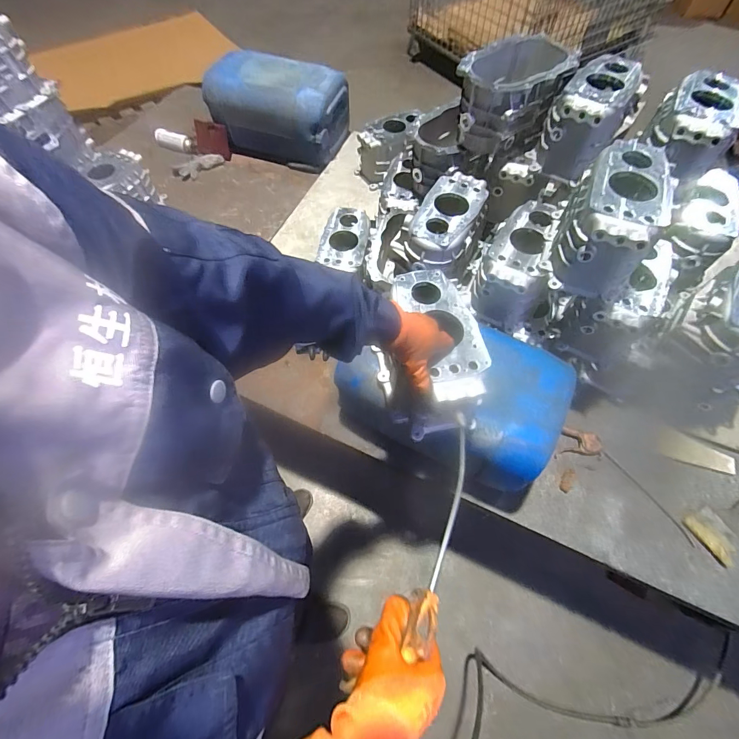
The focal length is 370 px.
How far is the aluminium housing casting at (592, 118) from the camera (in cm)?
83.2
